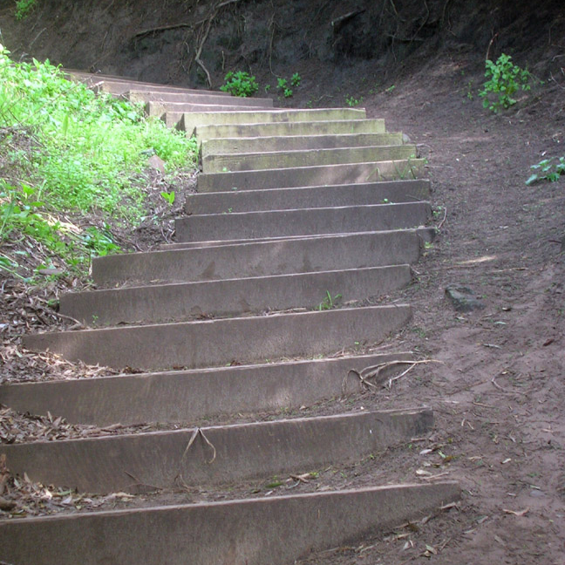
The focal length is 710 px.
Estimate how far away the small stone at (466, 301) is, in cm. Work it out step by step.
Endpoints: (448, 299), (482, 299)
Real size: about 16.9 cm
Apparent size = 482 - 448 = 34 px
Distance from the camera = focal length * real size / apparent size = 710 * 16.9 / 34 = 352.9 cm
